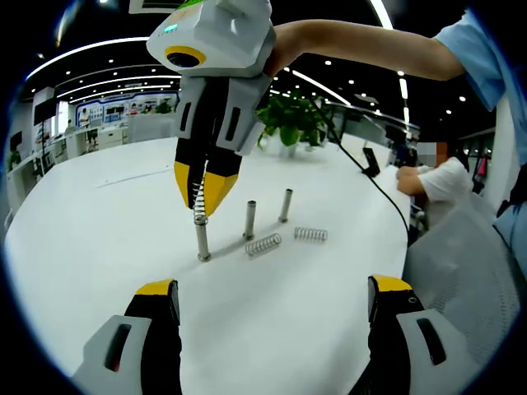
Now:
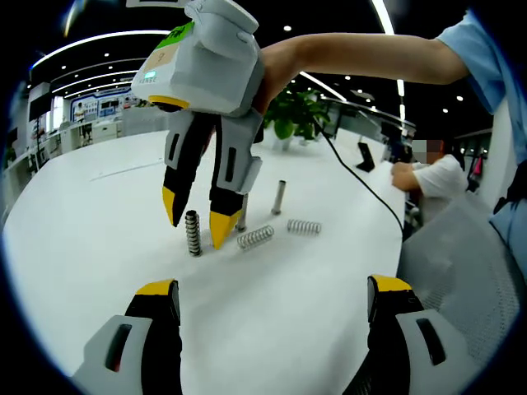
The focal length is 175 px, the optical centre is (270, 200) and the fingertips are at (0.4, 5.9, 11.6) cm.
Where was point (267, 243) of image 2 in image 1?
[274, 251]
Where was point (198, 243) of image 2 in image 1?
[206, 249]
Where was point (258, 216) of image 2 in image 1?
[266, 224]
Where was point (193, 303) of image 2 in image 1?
[197, 308]
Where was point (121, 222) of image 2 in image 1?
[128, 228]
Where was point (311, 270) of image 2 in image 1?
[317, 276]
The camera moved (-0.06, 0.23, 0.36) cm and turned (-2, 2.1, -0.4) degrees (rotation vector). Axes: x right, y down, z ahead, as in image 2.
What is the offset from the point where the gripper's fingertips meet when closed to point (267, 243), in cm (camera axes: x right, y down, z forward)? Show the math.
Same point in image 1: (274, 251)
Lens distortion: small
Corrected for the turn = (274, 251) rotated by (2, -2.1, 0.4) degrees = (267, 244)
Disparity in y = 244 − 243 = 1 px, too small to triangulate
Depth ≈ 23.5 cm
Right of the camera ≈ -0.4 cm
Down from the camera ≈ 6.0 cm
From the fingertips = (right, down, depth) − fingertips = (-0.4, 6.0, 23.5) − (0.4, 5.9, 11.6) = (-0.8, 0.1, 11.9) cm
Between the fingers? no
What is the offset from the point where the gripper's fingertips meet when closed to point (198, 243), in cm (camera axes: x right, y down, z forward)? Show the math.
Same point in image 1: (206, 249)
Lens distortion: small
Corrected for the turn = (206, 249) rotated by (2, -2.1, 0.4) degrees = (199, 243)
Disparity in x = 199 − 198 = 1 px, too small to triangulate
Depth ≈ 18.7 cm
Right of the camera ≈ -8.4 cm
Down from the camera ≈ 5.1 cm
From the fingertips = (right, down, depth) − fingertips = (-8.4, 5.1, 18.7) − (0.4, 5.9, 11.6) = (-8.8, -0.8, 7.1) cm
Between the fingers? no
